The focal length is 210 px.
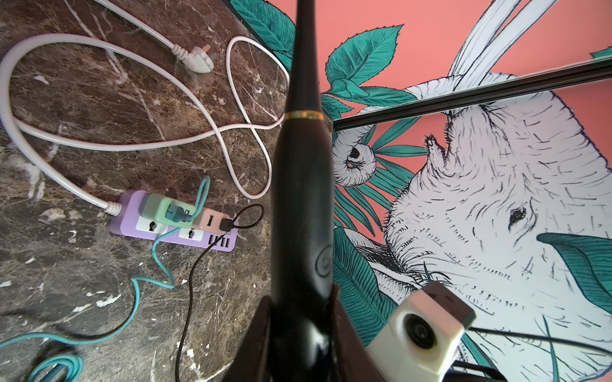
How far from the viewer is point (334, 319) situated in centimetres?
7.0

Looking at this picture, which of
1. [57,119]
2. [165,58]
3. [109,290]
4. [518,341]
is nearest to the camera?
[57,119]

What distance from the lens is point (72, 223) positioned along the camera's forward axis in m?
0.218

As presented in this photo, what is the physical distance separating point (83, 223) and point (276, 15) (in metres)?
0.473

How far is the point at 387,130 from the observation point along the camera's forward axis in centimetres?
75.6

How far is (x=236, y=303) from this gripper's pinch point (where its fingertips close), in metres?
0.347

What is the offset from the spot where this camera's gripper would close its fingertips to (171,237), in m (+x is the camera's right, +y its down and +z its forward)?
(-0.162, 0.011, 0.174)

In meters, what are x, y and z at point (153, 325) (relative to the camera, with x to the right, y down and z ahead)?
(-0.189, 0.169, 0.275)

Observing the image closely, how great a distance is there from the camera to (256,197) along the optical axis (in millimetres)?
434

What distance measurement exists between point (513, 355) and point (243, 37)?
87.2 cm

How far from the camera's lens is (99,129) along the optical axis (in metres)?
0.239

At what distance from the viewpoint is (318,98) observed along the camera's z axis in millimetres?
72

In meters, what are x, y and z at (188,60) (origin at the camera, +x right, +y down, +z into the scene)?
(-0.163, -0.171, 0.312)

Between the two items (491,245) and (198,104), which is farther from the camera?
(491,245)

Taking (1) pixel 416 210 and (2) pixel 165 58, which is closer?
(2) pixel 165 58

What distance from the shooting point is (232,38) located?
39.8cm

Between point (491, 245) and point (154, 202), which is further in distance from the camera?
point (491, 245)

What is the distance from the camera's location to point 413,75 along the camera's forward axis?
0.595 meters

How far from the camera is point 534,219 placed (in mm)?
513

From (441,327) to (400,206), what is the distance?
601 mm

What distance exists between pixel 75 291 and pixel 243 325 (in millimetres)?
259

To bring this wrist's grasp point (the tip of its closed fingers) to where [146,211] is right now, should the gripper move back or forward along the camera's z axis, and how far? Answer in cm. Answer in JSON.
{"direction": "forward", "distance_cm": 13.3}

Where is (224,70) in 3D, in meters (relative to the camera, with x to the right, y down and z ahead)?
(-0.136, -0.193, 0.385)

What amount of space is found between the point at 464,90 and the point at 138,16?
2.567 feet

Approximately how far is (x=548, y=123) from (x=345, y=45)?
547mm

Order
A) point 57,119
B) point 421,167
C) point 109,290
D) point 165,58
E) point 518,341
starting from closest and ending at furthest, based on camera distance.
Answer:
point 57,119 < point 109,290 < point 165,58 < point 518,341 < point 421,167

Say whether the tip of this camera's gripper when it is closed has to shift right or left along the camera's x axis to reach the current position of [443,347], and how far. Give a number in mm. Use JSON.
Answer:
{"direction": "right", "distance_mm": 84}
